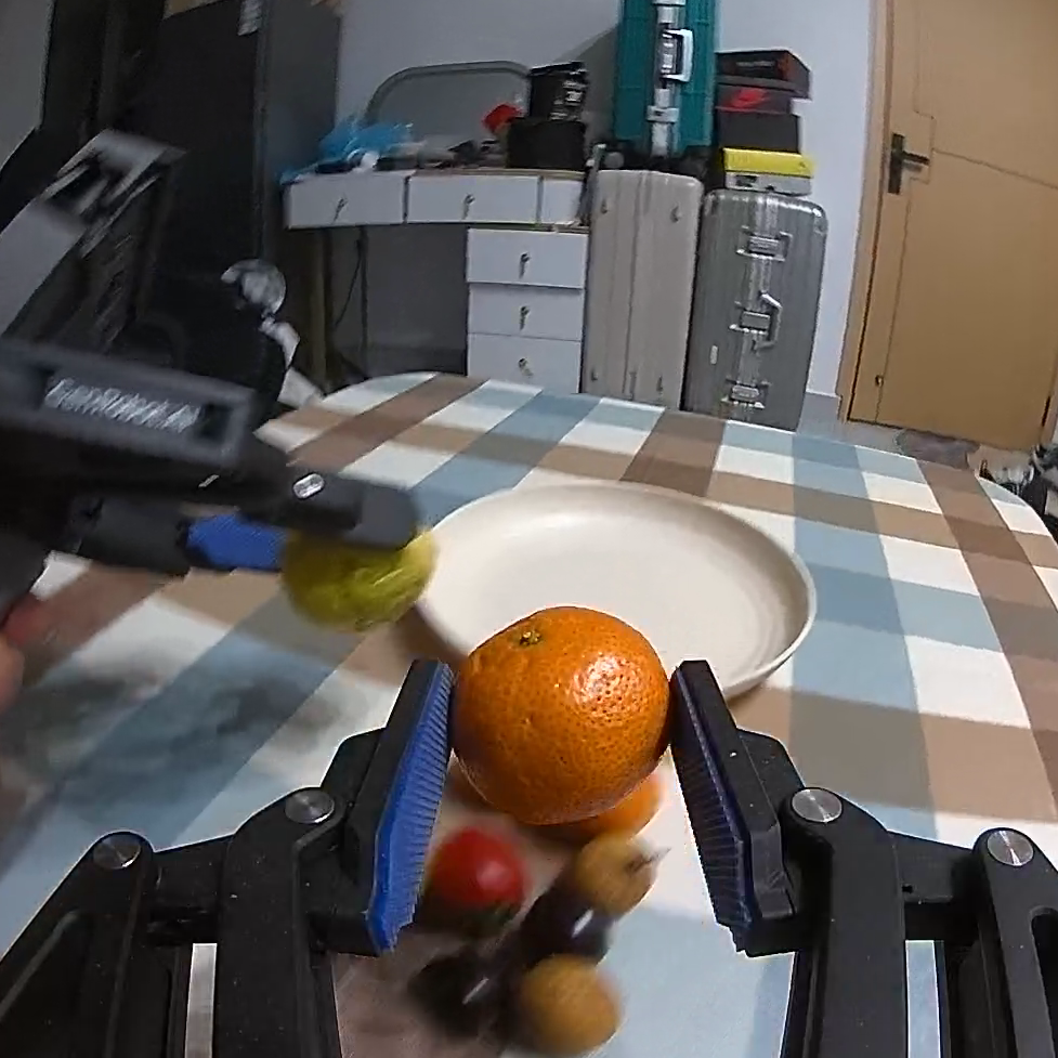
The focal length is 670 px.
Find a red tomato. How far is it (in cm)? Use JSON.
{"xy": [477, 880], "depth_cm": 17.1}
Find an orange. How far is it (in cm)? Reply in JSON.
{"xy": [561, 700], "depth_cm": 11.2}
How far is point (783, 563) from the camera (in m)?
0.355
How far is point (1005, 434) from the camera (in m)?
2.250
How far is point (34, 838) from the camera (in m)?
0.172
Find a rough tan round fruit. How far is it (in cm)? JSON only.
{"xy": [567, 1008], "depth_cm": 13.6}
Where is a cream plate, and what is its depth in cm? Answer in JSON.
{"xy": [712, 588], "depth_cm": 36.7}
